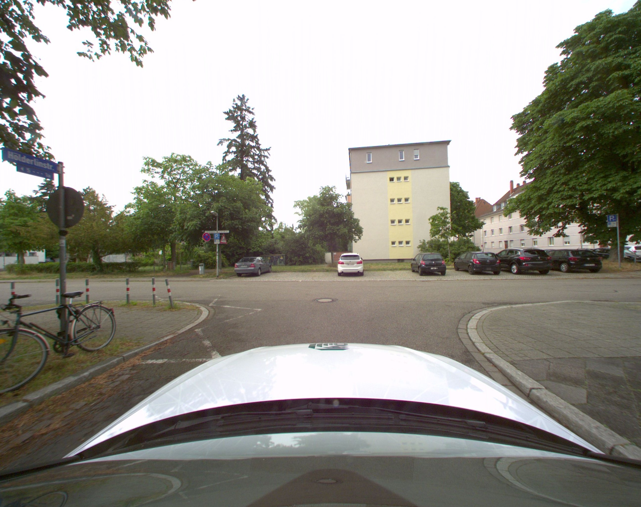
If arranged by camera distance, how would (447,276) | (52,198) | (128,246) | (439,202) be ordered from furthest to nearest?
(439,202)
(128,246)
(447,276)
(52,198)

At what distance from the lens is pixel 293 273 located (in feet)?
63.0

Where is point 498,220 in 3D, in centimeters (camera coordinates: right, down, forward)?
(4123, -730, 5690)

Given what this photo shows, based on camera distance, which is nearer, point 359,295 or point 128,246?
point 359,295

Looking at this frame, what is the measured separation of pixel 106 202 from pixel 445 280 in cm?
2685

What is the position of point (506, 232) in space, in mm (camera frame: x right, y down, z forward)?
(40922, -4392, 54135)

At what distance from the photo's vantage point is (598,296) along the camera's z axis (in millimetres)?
7224

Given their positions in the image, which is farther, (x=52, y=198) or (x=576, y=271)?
(x=576, y=271)

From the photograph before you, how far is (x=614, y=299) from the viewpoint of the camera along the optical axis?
6428mm

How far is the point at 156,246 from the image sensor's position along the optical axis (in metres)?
19.3

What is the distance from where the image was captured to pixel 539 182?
19253 millimetres

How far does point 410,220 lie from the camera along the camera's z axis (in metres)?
30.9

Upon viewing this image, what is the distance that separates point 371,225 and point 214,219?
63.5 ft

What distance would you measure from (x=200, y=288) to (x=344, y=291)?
6.73 m

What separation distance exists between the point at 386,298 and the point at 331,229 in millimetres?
13453

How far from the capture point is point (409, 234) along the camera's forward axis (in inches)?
1217

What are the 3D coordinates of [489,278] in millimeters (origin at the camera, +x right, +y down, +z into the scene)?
(9219, 1467, 13450)

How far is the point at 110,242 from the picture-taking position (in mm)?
18974

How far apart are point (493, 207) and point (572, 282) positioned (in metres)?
63.0

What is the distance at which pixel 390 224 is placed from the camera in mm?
31308

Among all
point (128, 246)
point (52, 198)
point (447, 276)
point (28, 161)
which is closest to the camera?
point (28, 161)

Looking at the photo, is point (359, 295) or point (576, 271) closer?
point (359, 295)

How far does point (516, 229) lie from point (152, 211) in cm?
6280
